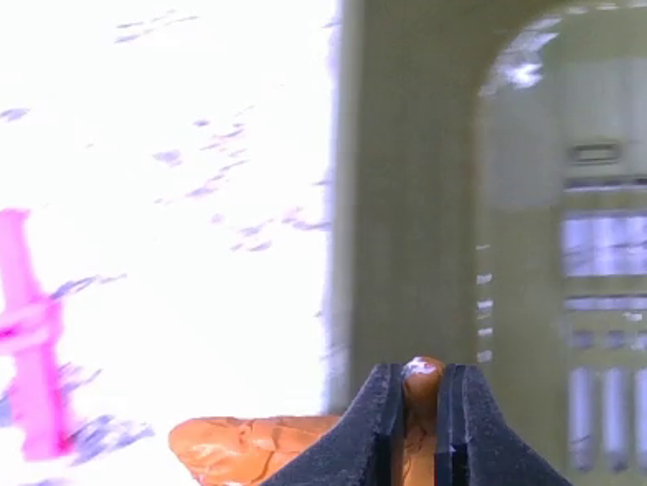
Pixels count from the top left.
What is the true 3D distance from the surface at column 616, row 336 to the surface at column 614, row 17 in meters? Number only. 0.162
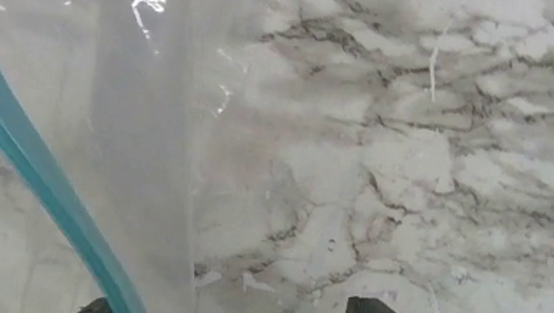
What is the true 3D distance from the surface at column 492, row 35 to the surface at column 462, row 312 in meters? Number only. 0.131
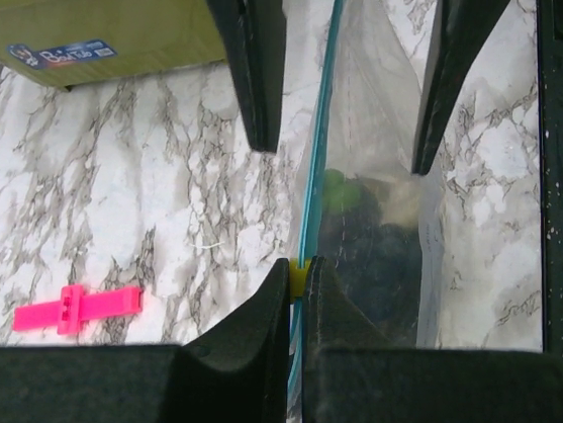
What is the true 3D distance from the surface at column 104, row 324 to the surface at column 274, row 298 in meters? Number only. 0.411
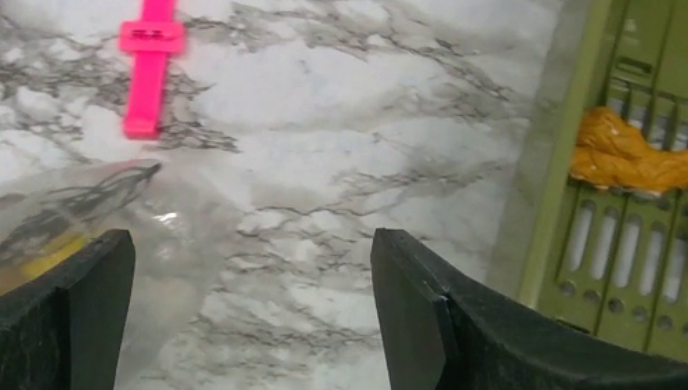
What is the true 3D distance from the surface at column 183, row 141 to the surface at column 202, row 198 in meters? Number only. 0.046
